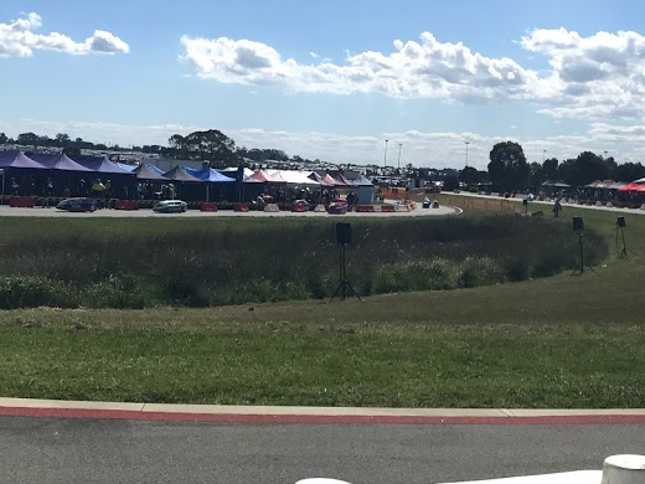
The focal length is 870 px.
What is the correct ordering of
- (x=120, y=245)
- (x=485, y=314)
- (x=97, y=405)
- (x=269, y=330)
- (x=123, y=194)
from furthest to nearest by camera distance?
(x=123, y=194)
(x=120, y=245)
(x=485, y=314)
(x=269, y=330)
(x=97, y=405)

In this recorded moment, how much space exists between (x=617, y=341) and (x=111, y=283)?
614 inches

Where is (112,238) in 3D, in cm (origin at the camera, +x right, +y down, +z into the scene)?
(-820, -18, 3535)

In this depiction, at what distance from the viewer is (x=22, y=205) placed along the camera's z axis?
62336 millimetres

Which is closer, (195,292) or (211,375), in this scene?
(211,375)

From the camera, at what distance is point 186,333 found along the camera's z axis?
12180 mm

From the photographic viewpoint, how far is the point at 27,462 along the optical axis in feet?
20.3

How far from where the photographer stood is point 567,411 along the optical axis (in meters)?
7.80

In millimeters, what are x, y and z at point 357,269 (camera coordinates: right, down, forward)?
(1240, 933, 30088)

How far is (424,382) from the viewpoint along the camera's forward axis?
8.79 m

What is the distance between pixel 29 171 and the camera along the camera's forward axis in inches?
2700

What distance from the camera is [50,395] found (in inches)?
311

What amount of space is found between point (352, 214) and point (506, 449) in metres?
57.8

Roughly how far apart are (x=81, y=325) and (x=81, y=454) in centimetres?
703

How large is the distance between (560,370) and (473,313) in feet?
35.1

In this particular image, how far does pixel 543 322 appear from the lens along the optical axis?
18.2 m

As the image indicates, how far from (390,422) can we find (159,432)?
1.81 meters

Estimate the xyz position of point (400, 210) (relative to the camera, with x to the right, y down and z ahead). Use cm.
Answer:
(640, -261, 7141)

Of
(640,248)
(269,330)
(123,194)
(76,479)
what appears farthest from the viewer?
(123,194)

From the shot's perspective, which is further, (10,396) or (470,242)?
(470,242)

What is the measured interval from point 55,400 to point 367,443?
2.82 meters

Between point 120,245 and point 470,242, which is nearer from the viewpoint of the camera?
point 120,245

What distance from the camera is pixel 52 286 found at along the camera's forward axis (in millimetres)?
22626
